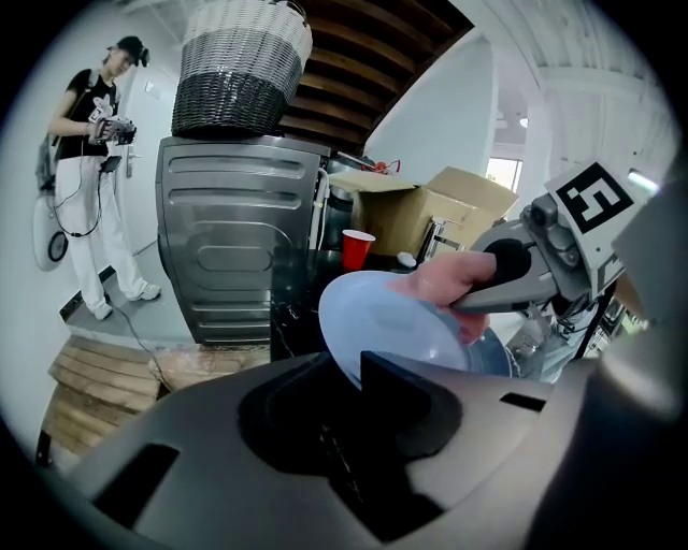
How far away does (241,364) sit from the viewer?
1.983 feet

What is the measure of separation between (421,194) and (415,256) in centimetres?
22.4

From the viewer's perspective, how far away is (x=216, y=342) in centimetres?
60.1

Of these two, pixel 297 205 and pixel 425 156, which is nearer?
pixel 297 205

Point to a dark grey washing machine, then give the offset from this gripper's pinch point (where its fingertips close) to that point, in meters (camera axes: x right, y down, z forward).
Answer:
[232,242], offset (-0.368, -0.157, 0.339)

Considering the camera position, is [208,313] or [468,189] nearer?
[208,313]

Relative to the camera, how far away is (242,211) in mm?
419

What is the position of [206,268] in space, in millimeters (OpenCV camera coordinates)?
(-471, -23, 450)

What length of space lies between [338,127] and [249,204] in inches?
79.10

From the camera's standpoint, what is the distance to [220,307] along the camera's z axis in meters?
0.537

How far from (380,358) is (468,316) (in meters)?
0.123

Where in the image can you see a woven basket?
(242, 70)

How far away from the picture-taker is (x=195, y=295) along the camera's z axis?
1.548 feet

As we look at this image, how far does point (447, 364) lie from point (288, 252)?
378 mm

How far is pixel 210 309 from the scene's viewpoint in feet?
1.713

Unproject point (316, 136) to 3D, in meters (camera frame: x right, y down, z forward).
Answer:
(-0.385, -1.800, 1.720)

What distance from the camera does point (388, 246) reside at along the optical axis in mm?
634

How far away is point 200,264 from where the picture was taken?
0.435 meters

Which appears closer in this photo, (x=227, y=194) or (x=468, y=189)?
(x=227, y=194)
